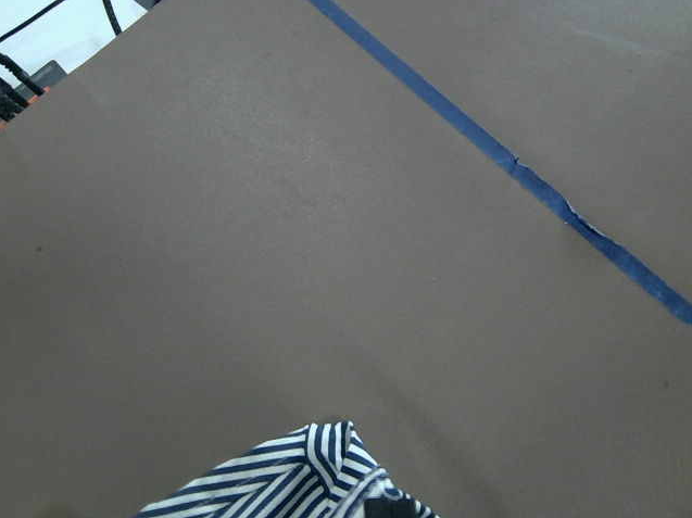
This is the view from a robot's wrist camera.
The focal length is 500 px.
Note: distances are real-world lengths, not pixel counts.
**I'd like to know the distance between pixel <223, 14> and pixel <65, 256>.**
171mm

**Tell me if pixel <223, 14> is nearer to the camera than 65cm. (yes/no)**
yes

